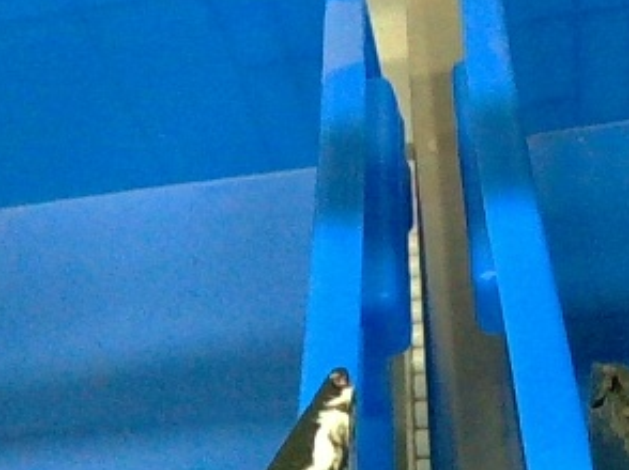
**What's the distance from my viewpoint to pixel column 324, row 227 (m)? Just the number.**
0.253

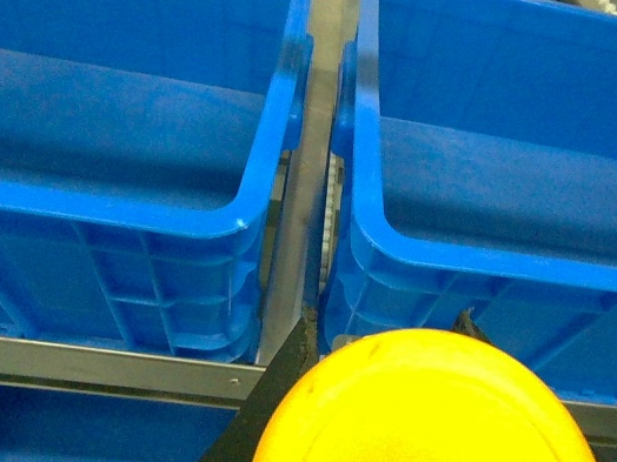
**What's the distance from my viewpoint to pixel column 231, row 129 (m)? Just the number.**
0.475

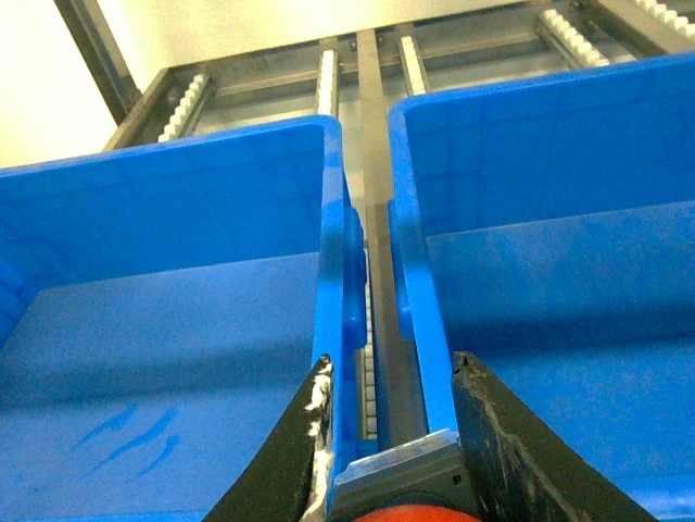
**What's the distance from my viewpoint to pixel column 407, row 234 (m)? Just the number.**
0.265

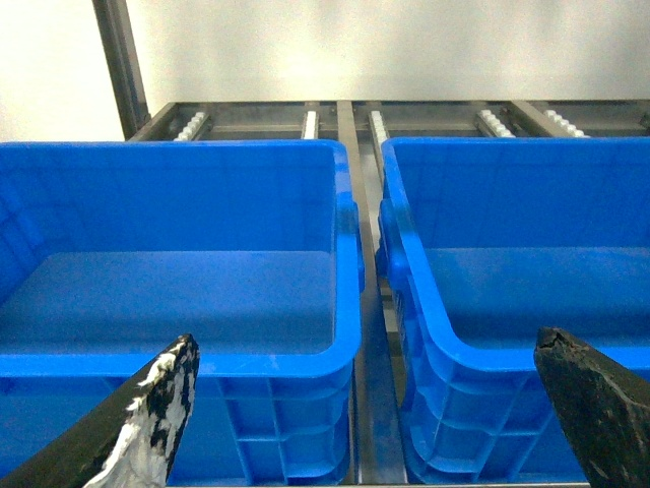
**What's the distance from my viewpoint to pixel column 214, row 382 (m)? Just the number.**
0.226

